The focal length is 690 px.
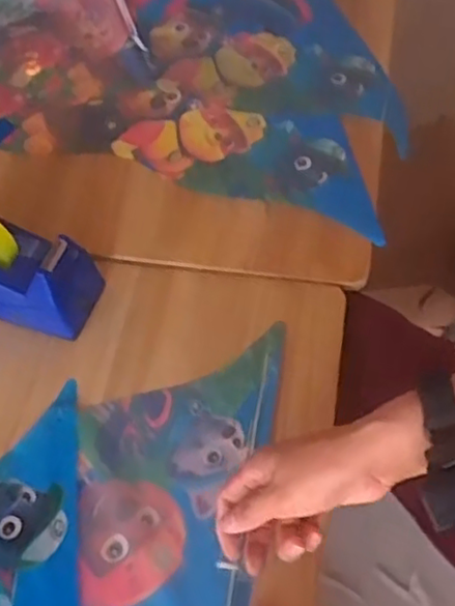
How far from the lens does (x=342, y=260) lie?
692mm

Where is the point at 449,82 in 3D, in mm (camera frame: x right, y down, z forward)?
(421, -420, 1283)

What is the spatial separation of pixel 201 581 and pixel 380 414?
0.205m

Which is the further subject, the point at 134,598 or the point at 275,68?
the point at 275,68

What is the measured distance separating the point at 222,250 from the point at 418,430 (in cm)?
32.7

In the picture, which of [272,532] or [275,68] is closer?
[272,532]

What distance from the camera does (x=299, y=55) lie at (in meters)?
0.861

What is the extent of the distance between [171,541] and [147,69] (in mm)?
597

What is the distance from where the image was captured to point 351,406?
0.689 meters

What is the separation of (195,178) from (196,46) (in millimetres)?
247

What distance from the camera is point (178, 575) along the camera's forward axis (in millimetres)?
555

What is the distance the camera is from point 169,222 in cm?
74.4

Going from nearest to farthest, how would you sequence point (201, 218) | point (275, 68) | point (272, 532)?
point (272, 532) → point (201, 218) → point (275, 68)

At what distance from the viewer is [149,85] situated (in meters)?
0.850

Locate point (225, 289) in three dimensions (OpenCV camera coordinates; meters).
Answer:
(-0.002, -0.014, 0.698)

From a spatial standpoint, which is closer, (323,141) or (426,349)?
(426,349)

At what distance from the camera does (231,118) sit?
81.5 cm

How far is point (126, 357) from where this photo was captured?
0.673 meters

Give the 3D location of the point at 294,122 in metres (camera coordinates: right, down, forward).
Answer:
(0.080, -0.214, 0.806)

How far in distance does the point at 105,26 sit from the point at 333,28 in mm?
313

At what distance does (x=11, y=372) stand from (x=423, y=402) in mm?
401

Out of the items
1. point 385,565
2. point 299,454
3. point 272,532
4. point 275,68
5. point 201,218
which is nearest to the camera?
point 299,454

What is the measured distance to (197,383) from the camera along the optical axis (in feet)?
2.095
